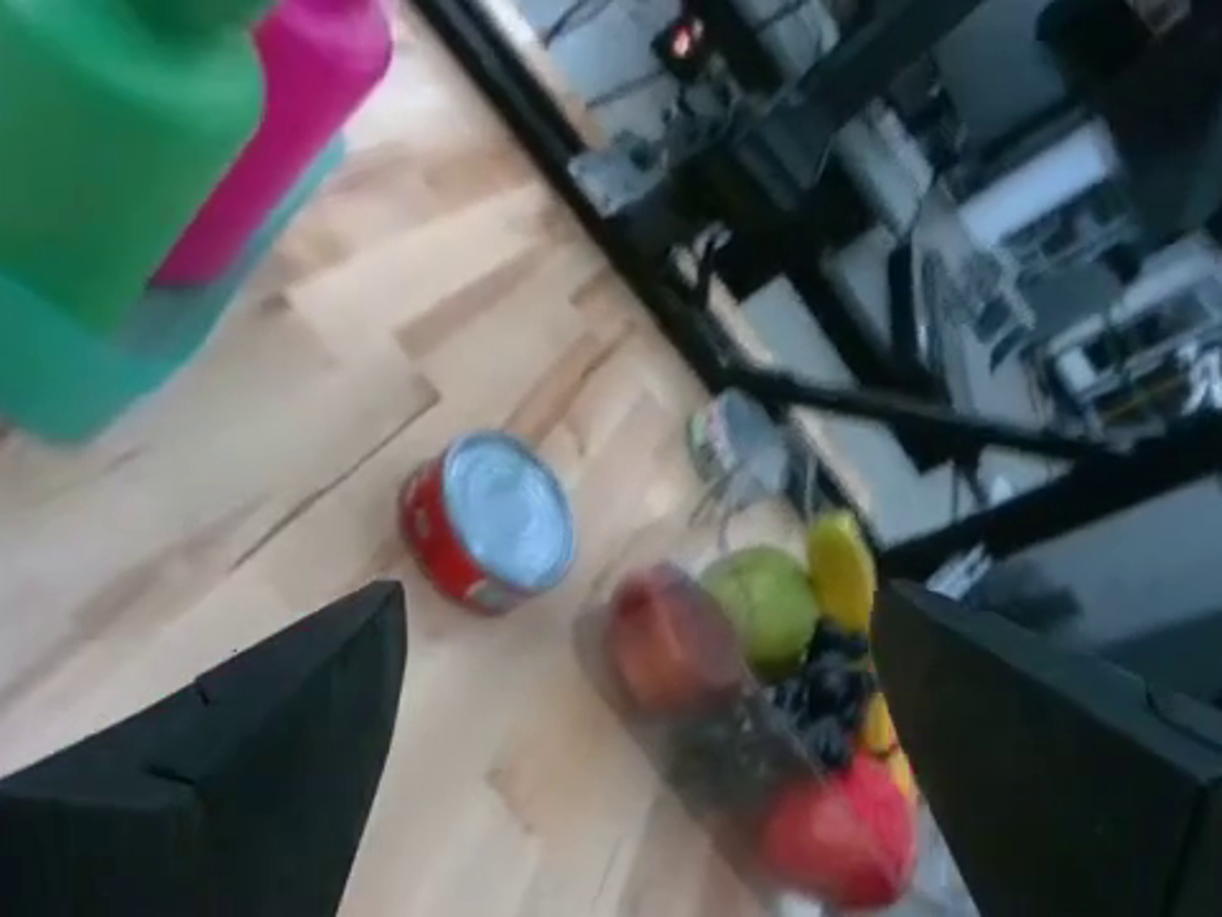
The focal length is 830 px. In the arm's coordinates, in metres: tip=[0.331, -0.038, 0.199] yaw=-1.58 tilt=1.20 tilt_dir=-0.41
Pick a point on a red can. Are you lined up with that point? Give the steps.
Red can: pixel (490, 523)
Spot straight below the gripper: (62, 881)
Error right in the picture ≈ 0.115 m
Error up in the picture ≈ 0.165 m
Picture right, in the arm's axes = (cos(yaw), sin(yaw)) = (cos(-1.58), sin(-1.58)) = (-0.009, -1.000)
Picture up, in the arm's axes = (-sin(yaw), cos(yaw)) = (1.000, -0.009)
Move = error right · picture right + error up · picture up = 0.115 · (-0.009, -1.000) + 0.165 · (1.000, -0.009) = (0.164, -0.116) m
Target = tip + move = (0.331, -0.038) + (0.164, -0.116) = (0.495, -0.154) m
Distance to move = √(0.164² + (-0.116)²) = 0.201 m
Lined up (within 0.02 m)? 0.201 ≥ 0.02, so no
